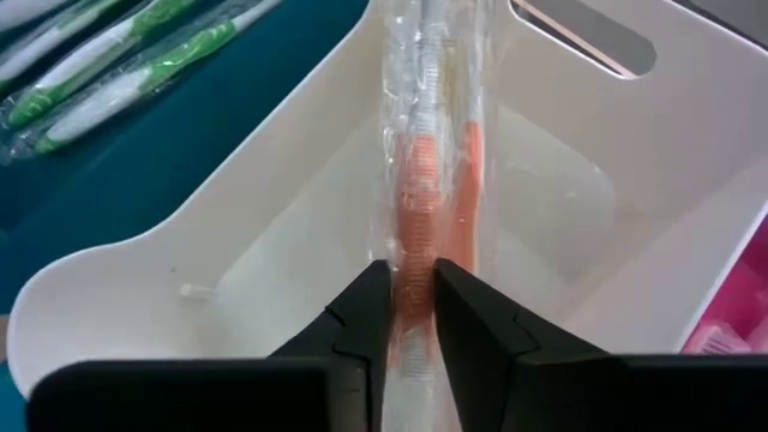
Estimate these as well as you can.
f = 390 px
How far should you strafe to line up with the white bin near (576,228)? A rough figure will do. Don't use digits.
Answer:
right: eight centimetres
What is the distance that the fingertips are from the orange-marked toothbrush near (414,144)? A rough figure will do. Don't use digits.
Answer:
four centimetres
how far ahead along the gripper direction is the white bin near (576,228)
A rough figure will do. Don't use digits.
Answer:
seven centimetres
